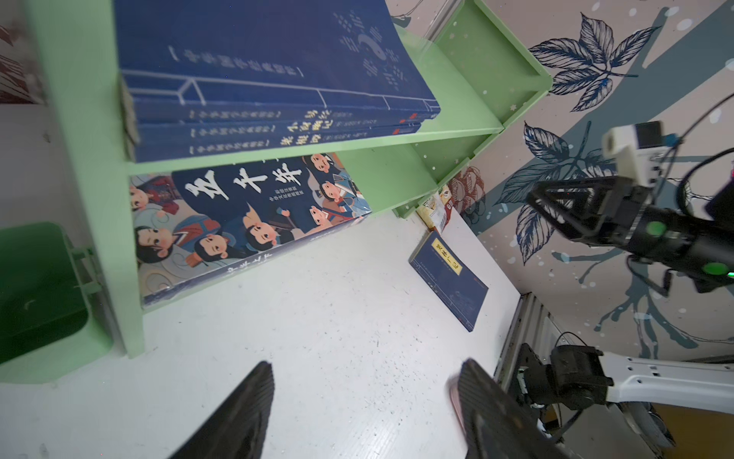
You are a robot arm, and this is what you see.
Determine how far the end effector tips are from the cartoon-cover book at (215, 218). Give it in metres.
0.18 m.
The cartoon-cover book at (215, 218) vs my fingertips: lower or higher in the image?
Higher.
